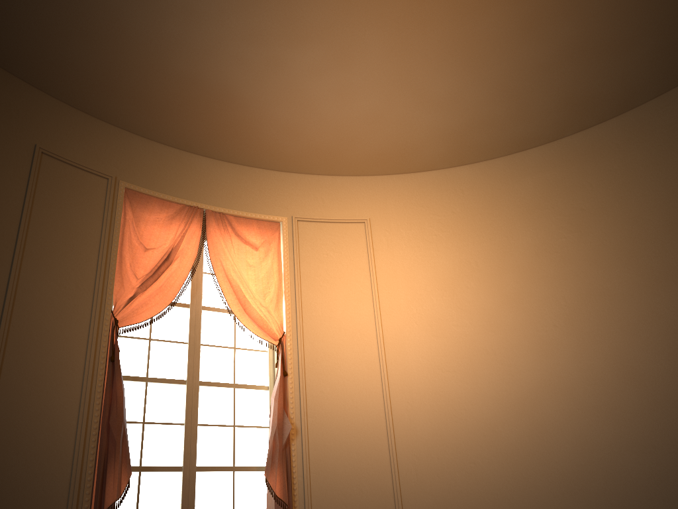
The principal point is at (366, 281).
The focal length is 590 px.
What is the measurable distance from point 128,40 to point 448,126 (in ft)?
8.45

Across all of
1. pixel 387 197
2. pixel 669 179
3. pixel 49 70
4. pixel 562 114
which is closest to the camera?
pixel 49 70

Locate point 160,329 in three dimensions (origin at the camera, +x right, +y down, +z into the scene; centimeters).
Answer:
(-155, 36, 444)

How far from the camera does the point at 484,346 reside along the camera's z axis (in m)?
4.77

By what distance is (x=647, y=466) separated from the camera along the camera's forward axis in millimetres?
4095

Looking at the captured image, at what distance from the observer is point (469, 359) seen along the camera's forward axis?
4745 mm

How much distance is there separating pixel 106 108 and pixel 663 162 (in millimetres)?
4419

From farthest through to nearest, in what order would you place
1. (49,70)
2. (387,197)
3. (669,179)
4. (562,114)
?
(387,197) → (562,114) → (669,179) → (49,70)

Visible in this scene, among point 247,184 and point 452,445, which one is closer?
point 452,445

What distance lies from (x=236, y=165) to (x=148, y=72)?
1.17 m

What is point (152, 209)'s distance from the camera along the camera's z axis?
15.1 ft

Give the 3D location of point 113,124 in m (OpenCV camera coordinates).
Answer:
(-2.00, -1.24, 4.66)

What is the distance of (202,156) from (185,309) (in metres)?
1.39

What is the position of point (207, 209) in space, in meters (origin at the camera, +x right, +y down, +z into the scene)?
(-1.32, -0.60, 4.88)

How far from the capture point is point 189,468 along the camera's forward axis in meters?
4.10

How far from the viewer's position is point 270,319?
4.69 meters

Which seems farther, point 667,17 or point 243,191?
point 243,191

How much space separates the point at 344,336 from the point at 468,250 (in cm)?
135

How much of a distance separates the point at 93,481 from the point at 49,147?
2328 millimetres

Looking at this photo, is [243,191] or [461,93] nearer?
[461,93]

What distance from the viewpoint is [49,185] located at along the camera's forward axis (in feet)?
13.3

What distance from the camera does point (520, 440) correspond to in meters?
4.42

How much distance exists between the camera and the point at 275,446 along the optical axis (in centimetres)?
417
